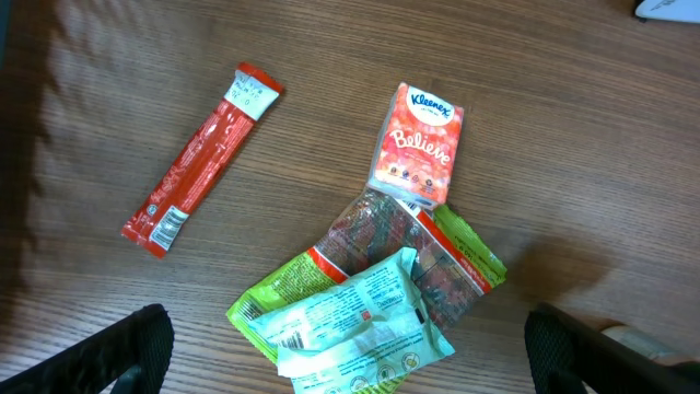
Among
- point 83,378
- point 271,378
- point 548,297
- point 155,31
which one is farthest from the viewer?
point 548,297

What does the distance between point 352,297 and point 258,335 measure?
0.08 m

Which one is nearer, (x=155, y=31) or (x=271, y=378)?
(x=155, y=31)

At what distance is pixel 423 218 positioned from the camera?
0.26 metres

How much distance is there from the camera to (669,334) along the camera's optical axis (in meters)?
0.32

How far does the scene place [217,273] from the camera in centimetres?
26.8

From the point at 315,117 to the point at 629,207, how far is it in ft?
0.91

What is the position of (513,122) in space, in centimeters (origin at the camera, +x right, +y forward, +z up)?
(12.9, 28.2, 6.1)

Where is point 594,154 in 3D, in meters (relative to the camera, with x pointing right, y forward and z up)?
(0.203, 0.294, 0.036)

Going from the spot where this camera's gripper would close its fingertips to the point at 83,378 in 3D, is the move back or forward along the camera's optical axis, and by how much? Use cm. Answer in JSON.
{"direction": "back", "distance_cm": 3.0}

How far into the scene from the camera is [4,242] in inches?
9.72

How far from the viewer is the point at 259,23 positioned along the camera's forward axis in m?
0.25

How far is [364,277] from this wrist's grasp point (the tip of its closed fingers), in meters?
0.15

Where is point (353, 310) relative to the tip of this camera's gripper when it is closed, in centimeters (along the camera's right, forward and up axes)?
(0.2, 14.3, -4.2)

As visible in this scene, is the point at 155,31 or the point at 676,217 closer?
the point at 155,31

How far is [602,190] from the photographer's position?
0.30 meters

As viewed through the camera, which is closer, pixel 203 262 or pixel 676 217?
pixel 203 262

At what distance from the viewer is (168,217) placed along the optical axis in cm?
25.0

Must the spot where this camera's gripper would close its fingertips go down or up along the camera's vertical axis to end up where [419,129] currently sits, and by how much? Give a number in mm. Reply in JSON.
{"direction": "up", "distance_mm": 79}

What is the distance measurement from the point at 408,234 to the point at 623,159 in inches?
8.00

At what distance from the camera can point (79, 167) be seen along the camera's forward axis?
9.75 inches

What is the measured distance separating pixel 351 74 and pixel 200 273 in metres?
0.19

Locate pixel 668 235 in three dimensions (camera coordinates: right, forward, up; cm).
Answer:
(28.1, 31.1, -3.3)

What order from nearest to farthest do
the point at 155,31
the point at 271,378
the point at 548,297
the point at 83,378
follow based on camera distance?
the point at 83,378
the point at 155,31
the point at 271,378
the point at 548,297

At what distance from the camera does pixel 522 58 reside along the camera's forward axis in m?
0.28

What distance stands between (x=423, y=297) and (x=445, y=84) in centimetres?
16.2

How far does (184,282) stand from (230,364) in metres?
0.07
